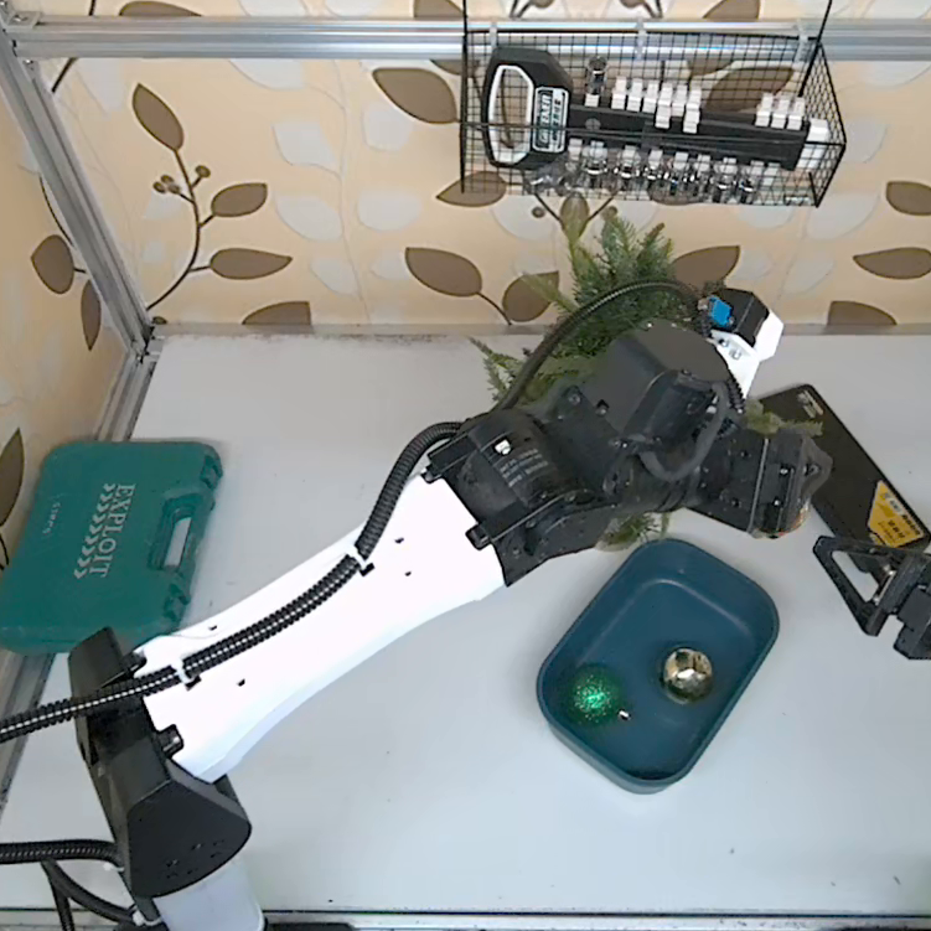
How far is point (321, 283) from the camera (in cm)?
121.2
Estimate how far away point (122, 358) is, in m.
1.273
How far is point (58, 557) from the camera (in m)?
0.966
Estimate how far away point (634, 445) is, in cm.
48.7
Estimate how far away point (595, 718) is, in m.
0.862
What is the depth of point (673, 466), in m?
0.544
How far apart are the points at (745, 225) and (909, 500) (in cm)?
38.6
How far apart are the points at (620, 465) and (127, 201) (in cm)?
87.8
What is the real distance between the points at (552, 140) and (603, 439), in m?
0.483
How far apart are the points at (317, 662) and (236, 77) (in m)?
0.768
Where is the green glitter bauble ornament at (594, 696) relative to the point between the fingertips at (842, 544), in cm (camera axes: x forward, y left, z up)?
15.3, 17.9, -16.3
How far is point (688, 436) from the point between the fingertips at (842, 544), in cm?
27.0
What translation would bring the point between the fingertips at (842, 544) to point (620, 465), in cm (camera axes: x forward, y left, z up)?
-21.7, 19.7, 7.2
